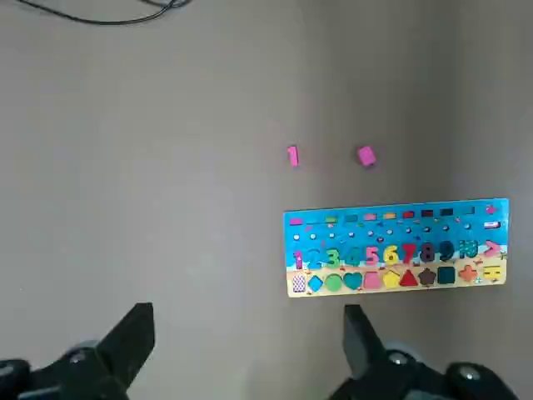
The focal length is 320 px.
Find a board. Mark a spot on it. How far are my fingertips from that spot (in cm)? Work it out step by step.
Where the fingertips would meet: at (250, 309), depth ≈ 15.6 cm
Board: at (376, 249), depth ≈ 65.0 cm
Forward = object depth - fingertip depth = 65.0 - 15.6 = 49.4 cm
Right of the fingertips ≈ 22.7 cm
Down from the fingertips ≈ 4.0 cm
Total distance = sqrt(forward^2 + right^2 + down^2) = sqrt(49.4^2 + 22.7^2 + 4.0^2) = 54.5 cm
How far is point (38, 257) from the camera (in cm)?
66.9
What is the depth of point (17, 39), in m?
0.612
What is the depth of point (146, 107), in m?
0.625
